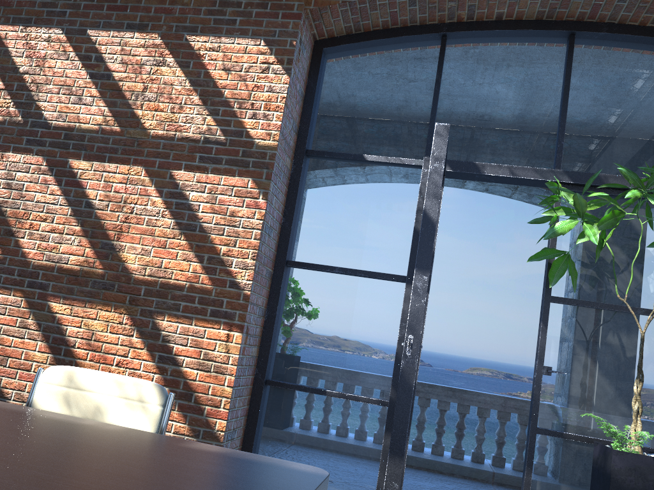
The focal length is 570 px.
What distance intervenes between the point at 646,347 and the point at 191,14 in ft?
12.2

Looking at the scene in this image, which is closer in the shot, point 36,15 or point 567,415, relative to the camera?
point 567,415

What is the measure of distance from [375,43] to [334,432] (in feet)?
9.11

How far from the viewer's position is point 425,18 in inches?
156

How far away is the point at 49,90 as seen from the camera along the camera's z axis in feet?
13.2

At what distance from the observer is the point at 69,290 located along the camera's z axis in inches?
147

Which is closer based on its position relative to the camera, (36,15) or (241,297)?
(241,297)

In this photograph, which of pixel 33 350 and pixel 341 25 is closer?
pixel 33 350

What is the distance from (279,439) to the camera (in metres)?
3.80

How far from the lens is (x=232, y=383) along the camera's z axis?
3.43m

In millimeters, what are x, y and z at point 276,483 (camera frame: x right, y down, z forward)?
(-117, 505, 1320)

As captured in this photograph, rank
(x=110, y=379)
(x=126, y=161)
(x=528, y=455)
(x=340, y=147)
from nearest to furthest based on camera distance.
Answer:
(x=110, y=379), (x=528, y=455), (x=126, y=161), (x=340, y=147)

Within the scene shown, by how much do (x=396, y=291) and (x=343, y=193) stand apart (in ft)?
2.64

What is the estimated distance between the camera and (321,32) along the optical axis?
4.09 meters

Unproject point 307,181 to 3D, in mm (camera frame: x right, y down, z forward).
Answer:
(-141, -622, 4084)

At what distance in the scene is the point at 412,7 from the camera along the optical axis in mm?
3862

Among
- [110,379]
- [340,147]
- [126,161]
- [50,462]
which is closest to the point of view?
[50,462]

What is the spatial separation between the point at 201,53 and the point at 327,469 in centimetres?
293

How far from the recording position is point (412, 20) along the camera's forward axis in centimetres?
401

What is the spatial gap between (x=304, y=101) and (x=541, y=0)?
171cm

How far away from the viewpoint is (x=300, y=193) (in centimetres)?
407

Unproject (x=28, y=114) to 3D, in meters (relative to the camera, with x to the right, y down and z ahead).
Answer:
(-2.13, -1.09, 4.03)

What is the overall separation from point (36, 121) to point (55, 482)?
11.9 ft
